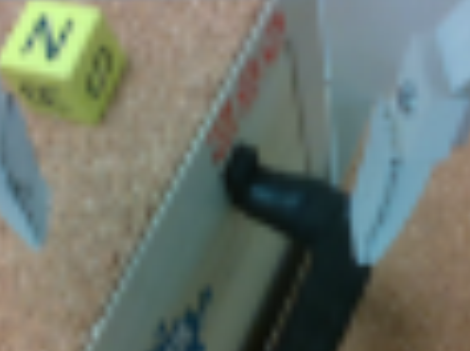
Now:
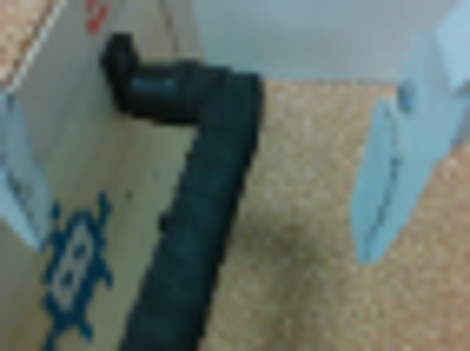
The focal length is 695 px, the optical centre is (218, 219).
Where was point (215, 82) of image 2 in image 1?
[334, 213]
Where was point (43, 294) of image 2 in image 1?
out of view
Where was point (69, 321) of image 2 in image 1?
out of view
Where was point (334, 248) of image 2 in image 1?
[426, 323]
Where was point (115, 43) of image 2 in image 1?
[240, 154]
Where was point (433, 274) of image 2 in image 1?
out of view
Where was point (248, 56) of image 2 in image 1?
[377, 80]
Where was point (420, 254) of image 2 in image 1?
out of view
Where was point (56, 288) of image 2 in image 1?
out of view
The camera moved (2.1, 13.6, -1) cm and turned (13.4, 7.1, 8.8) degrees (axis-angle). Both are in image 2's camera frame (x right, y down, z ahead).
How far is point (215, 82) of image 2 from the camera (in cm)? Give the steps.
Match in image 1: (334, 213)
Lens distortion: small
Corrected for the turn = (334, 213) rotated by (-13.4, -7.1, -8.8) degrees = (259, 365)
Parallax in y = 365 − 82 = 283 px
Pixels from centre = 365 − 219 = 146 px
Depth = (focal length × move down − pixels from centre × move ahead) ÷ parallax = (695 × 13.6 − 146 × (-1)) ÷ 283 = (9452 − (-146)) ÷ 283 = 9598 ÷ 283 = 33.9 cm
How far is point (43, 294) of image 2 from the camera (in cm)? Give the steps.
Match in image 1: out of view, so can't triangulate
Depth ≈ 31.1 cm
